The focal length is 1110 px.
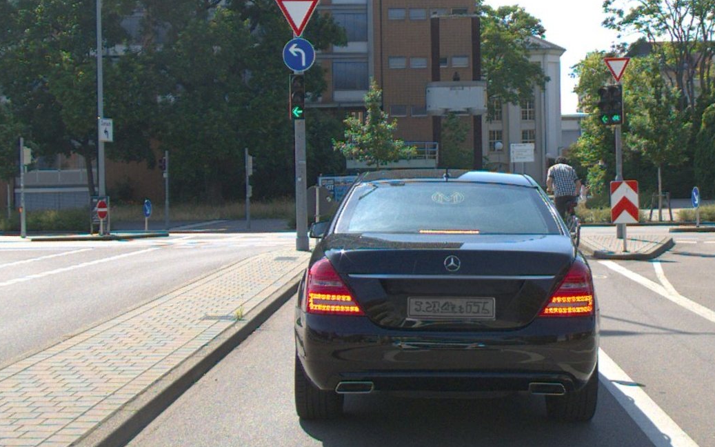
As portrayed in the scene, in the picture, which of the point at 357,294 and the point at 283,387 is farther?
the point at 283,387

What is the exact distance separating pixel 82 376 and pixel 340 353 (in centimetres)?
266

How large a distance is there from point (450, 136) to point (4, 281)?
56.8 meters

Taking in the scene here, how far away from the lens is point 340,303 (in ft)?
20.0

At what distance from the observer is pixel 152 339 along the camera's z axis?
9665mm

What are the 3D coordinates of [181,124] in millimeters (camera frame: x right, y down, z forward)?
(-9006, -4867, 58034)

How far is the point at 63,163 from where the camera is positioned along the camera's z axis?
246 feet

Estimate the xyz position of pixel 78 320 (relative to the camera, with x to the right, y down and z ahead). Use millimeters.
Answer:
(-2962, 973, 12201)

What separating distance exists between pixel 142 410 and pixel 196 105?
53586 millimetres

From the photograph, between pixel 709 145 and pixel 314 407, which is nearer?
pixel 314 407

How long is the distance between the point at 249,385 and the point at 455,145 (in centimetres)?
6284

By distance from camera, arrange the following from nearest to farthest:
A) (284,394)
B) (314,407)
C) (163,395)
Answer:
(314,407)
(163,395)
(284,394)

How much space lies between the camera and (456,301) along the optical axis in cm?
598

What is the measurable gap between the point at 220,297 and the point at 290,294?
3.79 feet

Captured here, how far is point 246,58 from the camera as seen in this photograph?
201 ft

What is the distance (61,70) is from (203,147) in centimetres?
788

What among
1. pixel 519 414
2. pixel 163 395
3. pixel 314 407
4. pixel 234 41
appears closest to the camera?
pixel 314 407

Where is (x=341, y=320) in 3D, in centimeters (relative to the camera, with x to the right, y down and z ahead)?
(-8, 50, 607)

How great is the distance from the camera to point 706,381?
8.11 meters

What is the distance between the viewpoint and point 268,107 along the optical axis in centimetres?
5974

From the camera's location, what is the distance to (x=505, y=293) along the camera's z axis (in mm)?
5980

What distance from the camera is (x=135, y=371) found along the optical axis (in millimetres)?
8045

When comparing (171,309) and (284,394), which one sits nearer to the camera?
(284,394)
